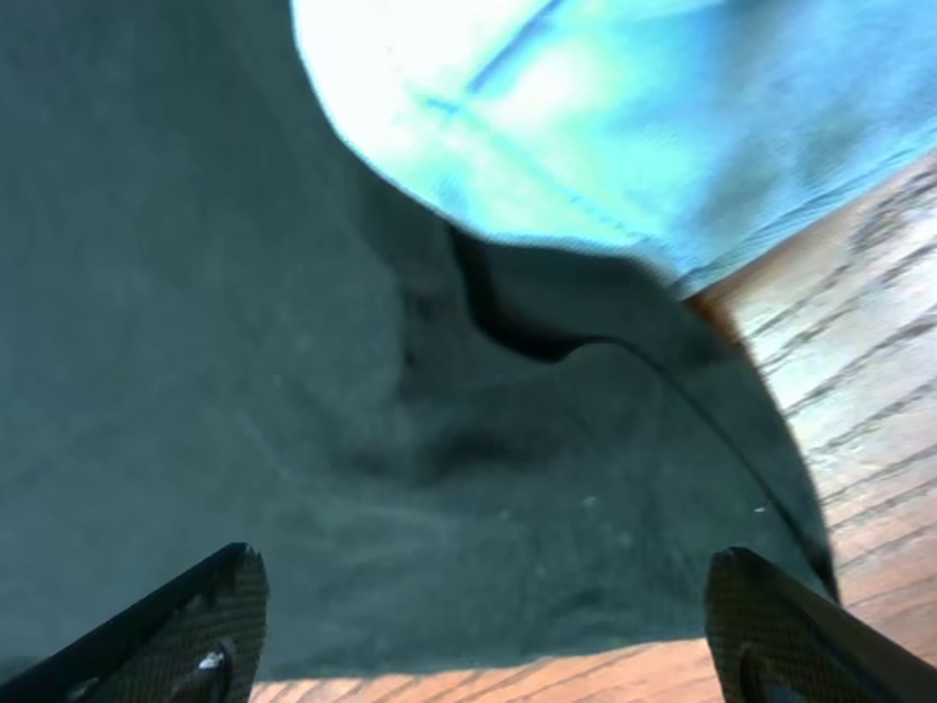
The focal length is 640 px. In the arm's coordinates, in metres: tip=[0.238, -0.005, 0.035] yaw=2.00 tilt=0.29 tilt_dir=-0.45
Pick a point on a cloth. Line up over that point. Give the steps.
Cloth: at (643, 129)
Going straight down, the gripper lands at: (535, 392)
Gap right in the image ≈ 0.014 m
Gap up in the image ≈ 0.056 m
Image right, in the arm's axes = (cos(yaw), sin(yaw)) = (cos(2.00), sin(2.00)) = (-0.416, 0.909)
Image up, in the arm's axes = (-sin(yaw), cos(yaw)) = (-0.909, -0.416)
Move = gap right × image right + gap up × image up = 0.014 × (-0.416, 0.909) + 0.056 × (-0.909, -0.416) = (-0.057, -0.011) m
Goal = tip + move = (0.238, -0.005) + (-0.057, -0.011) = (0.181, -0.016) m
Distance to move = √((-0.057)² + (-0.011)²) = 0.058 m
Lined up to begin with (within 0.02 m)? 0.058 ≥ 0.02, so no
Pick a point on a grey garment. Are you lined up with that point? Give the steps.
Grey garment: at (205, 354)
Going straight down, the gripper lands at: (535, 392)
Gap right in the image ≈ -0.080 m
Gap up in the image ≈ -0.006 m, after correcting for the viewing angle (in raw pixels, the point is above the landing spot)
Image right, in the arm's axes = (cos(yaw), sin(yaw)) = (cos(2.00), sin(2.00)) = (-0.416, 0.909)
Image up, in the arm's axes = (-sin(yaw), cos(yaw)) = (-0.909, -0.416)
Move = gap right × image right + gap up × image up = -0.080 × (-0.416, 0.909) + (-0.006) × (-0.909, -0.416) = (0.039, -0.070) m
Goal = tip + move = (0.238, -0.005) + (0.039, -0.070) = (0.277, -0.075) m
Distance to move = √(0.039² + (-0.070)²) = 0.080 m
Lined up (within 0.02 m)? 0.080 ≥ 0.02, so no
